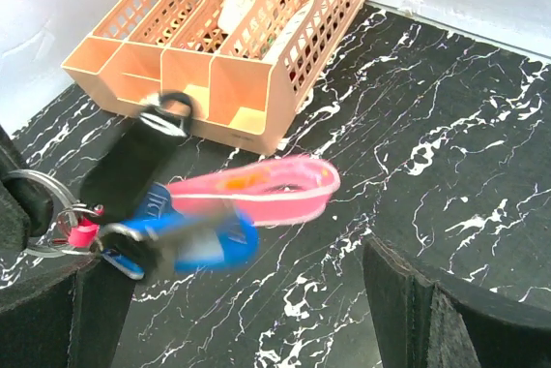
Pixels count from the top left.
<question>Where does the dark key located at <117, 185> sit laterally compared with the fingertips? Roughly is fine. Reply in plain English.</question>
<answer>With respect to the gripper tips, the lateral displacement of the dark key located at <117, 185> is 4 centimetres to the left.</answer>
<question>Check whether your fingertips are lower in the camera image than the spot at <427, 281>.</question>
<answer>No.</answer>
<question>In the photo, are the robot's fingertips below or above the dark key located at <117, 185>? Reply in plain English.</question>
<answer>In the photo, the robot's fingertips are below the dark key located at <117, 185>.</answer>
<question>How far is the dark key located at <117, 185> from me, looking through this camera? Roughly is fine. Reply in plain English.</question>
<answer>The camera sees the dark key located at <117, 185> at a depth of 12 centimetres.</answer>
